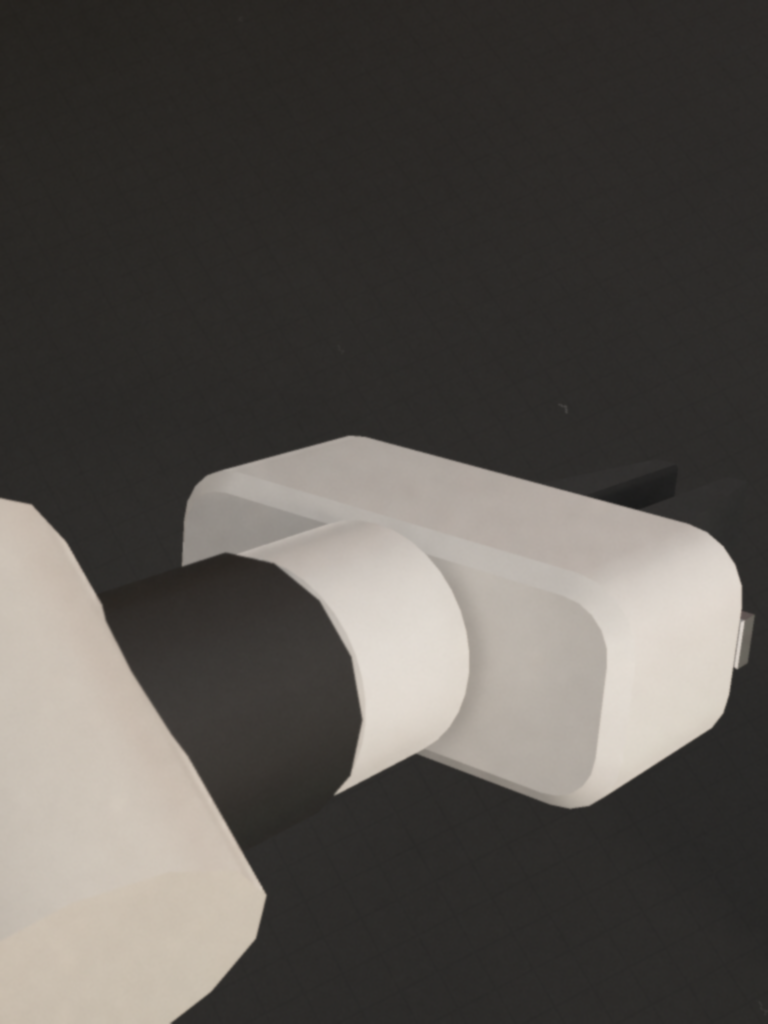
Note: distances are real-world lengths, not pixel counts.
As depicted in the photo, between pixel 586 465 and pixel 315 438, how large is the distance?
9.5 centimetres

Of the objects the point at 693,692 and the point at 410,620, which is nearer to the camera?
the point at 410,620

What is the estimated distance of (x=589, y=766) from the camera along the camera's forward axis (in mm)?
353

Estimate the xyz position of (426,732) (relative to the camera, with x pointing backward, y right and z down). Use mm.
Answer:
(-359, 8, 43)

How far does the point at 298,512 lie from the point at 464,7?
43.3 centimetres

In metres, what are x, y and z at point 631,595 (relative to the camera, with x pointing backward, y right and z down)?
(-0.351, 0.047, 0.016)

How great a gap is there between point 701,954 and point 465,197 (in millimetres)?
306

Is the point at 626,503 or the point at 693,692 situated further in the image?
the point at 626,503

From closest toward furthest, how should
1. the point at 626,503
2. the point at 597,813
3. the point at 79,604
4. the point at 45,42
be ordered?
the point at 79,604 → the point at 626,503 → the point at 597,813 → the point at 45,42

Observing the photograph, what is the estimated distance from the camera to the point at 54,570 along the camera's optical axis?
29.5 centimetres

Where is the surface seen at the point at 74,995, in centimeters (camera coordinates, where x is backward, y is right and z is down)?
(-27.3, -4.6, 7.2)

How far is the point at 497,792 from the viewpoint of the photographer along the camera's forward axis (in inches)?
22.51

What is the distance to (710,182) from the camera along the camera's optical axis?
705 millimetres

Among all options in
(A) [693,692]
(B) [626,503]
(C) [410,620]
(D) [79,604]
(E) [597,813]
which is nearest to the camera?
(D) [79,604]

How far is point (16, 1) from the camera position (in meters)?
0.768

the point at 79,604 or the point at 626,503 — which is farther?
the point at 626,503

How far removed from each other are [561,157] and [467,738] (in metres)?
0.394

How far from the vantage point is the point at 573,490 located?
0.459 metres

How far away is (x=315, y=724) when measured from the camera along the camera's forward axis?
0.321 metres

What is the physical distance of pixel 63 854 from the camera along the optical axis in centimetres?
25.3

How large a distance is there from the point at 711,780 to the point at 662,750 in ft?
0.693

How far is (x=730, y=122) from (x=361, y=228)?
15.4 cm

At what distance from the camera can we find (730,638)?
38.2 cm
